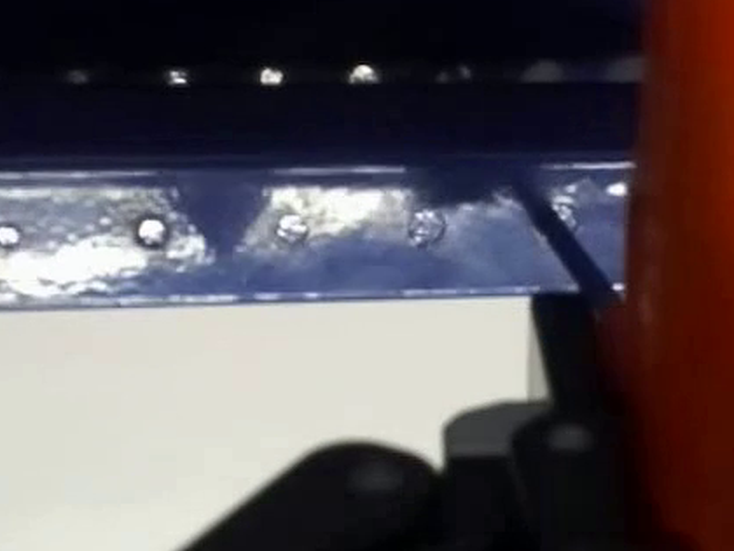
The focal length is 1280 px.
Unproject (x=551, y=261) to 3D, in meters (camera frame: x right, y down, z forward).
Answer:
(0.032, -0.002, 0.223)

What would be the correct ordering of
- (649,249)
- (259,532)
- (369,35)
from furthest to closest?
(369,35)
(649,249)
(259,532)

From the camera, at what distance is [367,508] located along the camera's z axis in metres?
0.113

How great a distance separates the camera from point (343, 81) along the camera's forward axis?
0.263m

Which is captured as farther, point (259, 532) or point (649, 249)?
point (649, 249)

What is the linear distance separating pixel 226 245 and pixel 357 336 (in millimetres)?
77

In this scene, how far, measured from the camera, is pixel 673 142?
129 mm

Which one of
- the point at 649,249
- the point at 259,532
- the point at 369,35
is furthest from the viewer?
the point at 369,35

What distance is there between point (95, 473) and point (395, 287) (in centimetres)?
10.9

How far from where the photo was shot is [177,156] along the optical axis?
213mm

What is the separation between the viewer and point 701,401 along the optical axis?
129 mm

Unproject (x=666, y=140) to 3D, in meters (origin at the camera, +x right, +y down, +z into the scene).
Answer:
(0.031, -0.014, 0.130)

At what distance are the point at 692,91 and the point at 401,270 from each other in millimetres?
99

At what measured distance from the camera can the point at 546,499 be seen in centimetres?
11.2

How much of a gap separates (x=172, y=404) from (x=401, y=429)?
52 millimetres

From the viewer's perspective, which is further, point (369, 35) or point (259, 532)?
point (369, 35)

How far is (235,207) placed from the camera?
0.704 feet

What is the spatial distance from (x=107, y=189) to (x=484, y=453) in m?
0.104

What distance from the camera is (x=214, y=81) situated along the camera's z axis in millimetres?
262

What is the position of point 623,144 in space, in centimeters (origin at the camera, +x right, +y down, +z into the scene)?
(4.4, -2.2, 22.0)

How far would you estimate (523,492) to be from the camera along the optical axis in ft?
0.382

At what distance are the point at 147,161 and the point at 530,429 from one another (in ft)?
0.347
